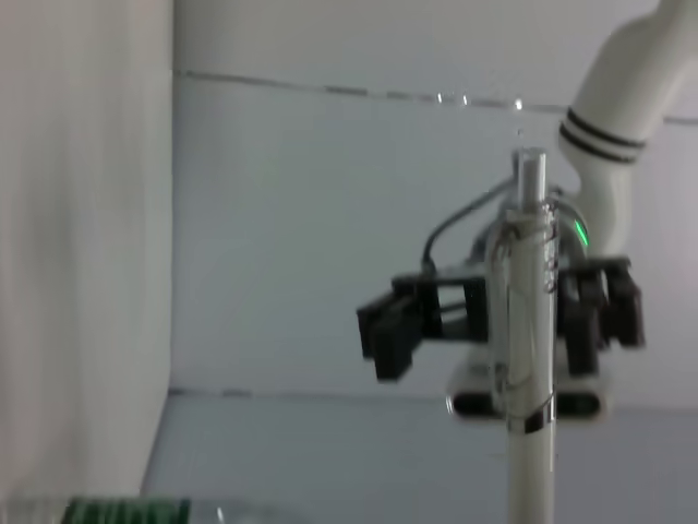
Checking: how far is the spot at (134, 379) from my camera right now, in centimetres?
60.3
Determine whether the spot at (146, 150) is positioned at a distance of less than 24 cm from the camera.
No.
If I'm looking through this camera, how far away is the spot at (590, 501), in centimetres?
73.4
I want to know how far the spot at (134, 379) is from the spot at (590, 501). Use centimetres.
50.2
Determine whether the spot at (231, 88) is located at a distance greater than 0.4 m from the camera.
Yes.
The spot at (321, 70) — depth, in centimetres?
70.8
